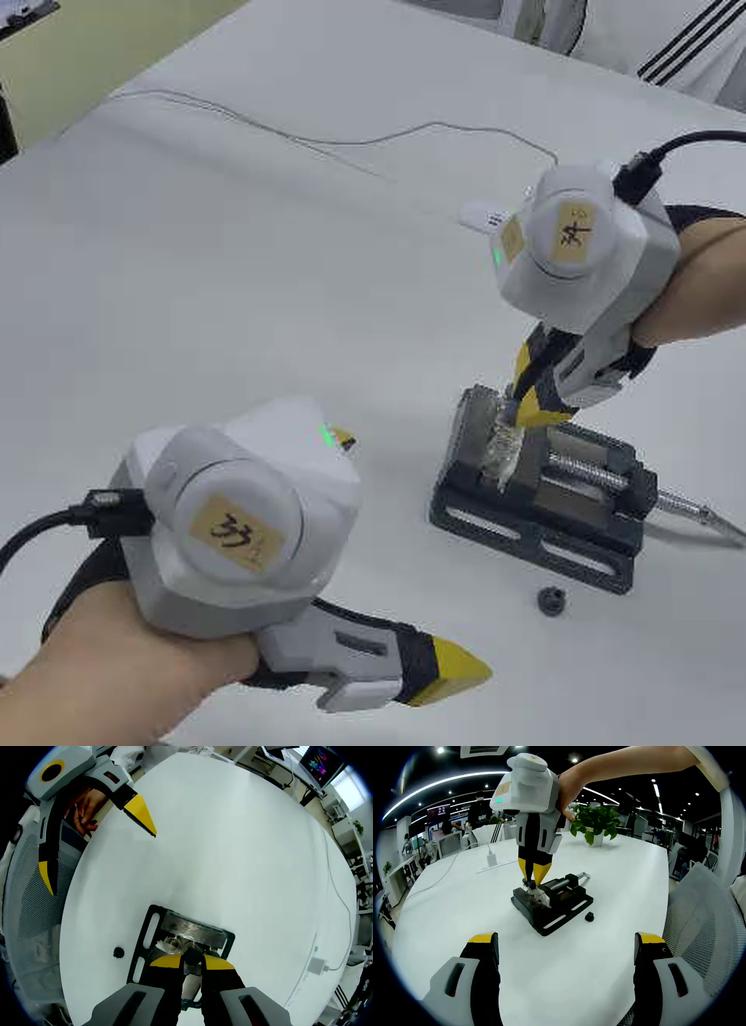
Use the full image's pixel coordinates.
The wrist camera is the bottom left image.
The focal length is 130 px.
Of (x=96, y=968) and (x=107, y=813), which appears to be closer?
(x=96, y=968)

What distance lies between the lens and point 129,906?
18.3 centimetres

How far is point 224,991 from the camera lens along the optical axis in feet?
0.16

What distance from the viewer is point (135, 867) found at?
0.638 feet

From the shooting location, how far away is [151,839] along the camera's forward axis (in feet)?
0.67

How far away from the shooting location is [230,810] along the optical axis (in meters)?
0.23

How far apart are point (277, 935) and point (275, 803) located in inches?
13.60

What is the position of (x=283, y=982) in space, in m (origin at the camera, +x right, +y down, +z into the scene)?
(0.217, 0.211, 0.168)

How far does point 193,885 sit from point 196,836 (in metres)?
0.08

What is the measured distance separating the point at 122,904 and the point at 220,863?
0.17 metres

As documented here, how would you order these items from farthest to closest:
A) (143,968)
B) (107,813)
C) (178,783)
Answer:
1. (178,783)
2. (107,813)
3. (143,968)

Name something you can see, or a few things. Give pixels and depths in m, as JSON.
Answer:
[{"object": "vise", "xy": [183, 933], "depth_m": 0.138}, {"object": "dark rubber stopper", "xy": [193, 956], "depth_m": 0.115}]

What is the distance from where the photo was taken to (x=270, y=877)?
20.5 centimetres

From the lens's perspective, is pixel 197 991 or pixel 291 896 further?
pixel 291 896

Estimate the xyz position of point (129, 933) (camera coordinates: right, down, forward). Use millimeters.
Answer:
(-87, 72, 176)

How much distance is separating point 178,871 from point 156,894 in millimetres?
48

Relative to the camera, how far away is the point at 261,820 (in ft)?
0.75

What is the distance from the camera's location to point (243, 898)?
0.640 feet
